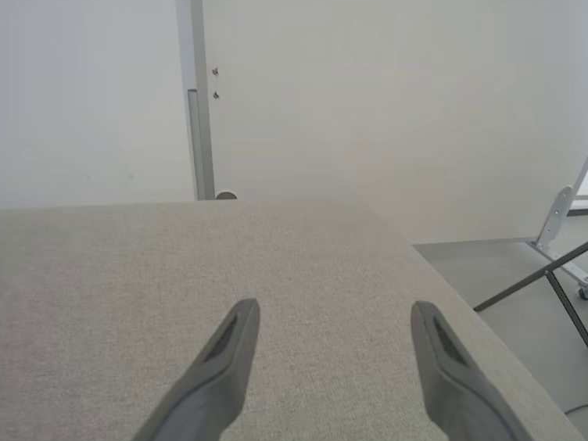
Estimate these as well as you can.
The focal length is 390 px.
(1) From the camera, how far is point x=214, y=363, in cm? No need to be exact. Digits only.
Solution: 8
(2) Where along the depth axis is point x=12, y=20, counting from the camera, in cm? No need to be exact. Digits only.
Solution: 55
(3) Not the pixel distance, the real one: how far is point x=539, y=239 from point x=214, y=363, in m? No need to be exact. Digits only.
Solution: 1.26
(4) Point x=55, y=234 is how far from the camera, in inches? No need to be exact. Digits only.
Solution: 15
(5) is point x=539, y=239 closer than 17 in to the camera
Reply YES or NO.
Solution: NO
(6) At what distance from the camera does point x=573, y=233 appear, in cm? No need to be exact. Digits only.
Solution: 126
